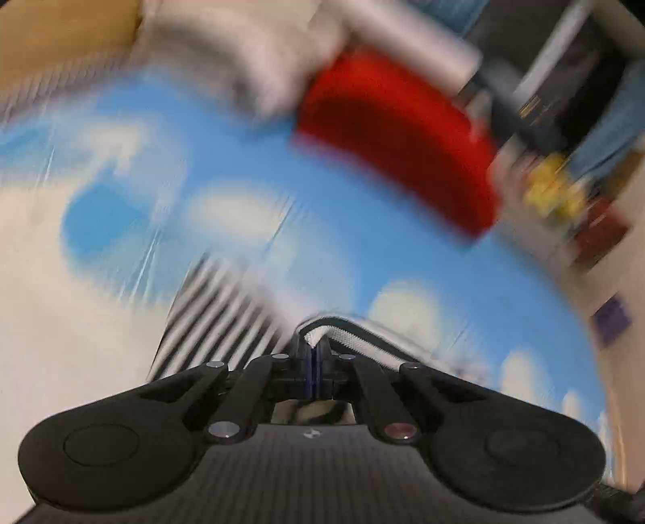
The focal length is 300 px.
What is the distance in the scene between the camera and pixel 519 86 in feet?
4.403

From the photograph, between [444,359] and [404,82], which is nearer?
[444,359]

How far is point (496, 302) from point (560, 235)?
899 mm

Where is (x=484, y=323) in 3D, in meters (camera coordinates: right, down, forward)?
(0.339, 0.107, 0.527)

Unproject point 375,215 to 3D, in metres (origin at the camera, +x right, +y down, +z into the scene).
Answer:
(0.122, -0.111, 0.594)

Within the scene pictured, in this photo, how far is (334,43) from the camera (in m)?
0.556

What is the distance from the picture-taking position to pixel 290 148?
636 mm

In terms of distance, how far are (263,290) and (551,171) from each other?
4.916 feet

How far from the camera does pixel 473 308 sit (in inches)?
21.26

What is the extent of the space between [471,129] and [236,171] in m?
0.555

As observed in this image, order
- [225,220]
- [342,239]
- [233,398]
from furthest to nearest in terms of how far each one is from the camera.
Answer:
[342,239]
[225,220]
[233,398]

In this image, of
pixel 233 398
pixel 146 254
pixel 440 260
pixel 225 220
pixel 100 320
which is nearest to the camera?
pixel 233 398

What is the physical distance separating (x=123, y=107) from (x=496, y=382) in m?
0.926

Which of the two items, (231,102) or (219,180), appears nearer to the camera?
(219,180)

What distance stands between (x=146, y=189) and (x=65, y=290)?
0.666 ft

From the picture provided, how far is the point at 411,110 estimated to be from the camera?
1.768 feet

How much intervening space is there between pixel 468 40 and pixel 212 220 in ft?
6.514

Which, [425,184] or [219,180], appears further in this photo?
[425,184]

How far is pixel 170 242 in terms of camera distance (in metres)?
0.351

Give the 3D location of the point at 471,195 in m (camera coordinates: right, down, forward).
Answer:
(0.370, -0.176, 0.627)

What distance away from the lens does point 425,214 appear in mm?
703

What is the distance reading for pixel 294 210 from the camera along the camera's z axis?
1.630 ft

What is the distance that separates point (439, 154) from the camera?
0.589 meters
